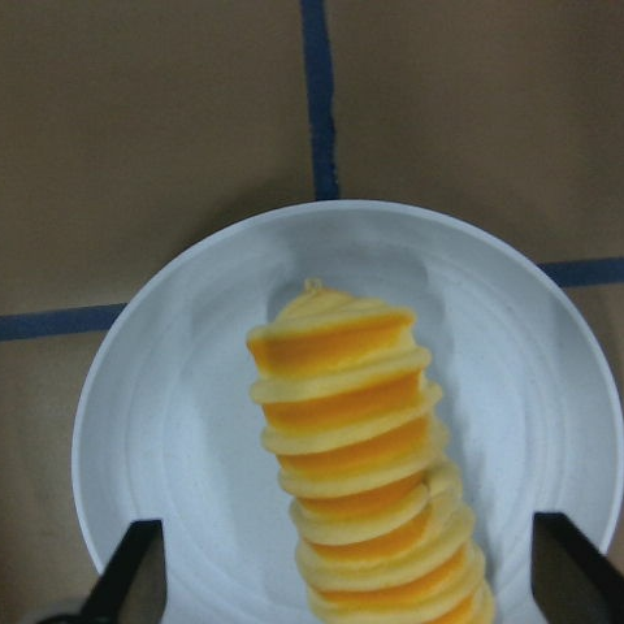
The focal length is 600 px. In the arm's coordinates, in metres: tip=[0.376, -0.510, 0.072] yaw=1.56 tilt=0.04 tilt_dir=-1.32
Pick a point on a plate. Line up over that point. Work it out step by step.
Plate: pixel (168, 428)
Going straight down, the gripper lands at: (340, 478)
Gap right in the picture ~ -0.067 m
Gap up in the picture ~ 0.003 m
Picture right, in the arm's axes = (cos(yaw), sin(yaw)) = (cos(1.56), sin(1.56)) = (0.011, 1.000)
Picture up, in the arm's axes = (-sin(yaw), cos(yaw)) = (-1.000, 0.011)
Move = gap right * picture right + gap up * picture up = -0.067 * (0.011, 1.000) + 0.003 * (-1.000, 0.011) = (-0.004, -0.067) m
Goal = tip + move = (0.376, -0.510) + (-0.004, -0.067) = (0.372, -0.577) m
Length of the move = sqrt((-0.004)**2 + (-0.067)**2) = 0.067 m
Already lined up (within 0.02 m)? 0.067 >= 0.02, so no
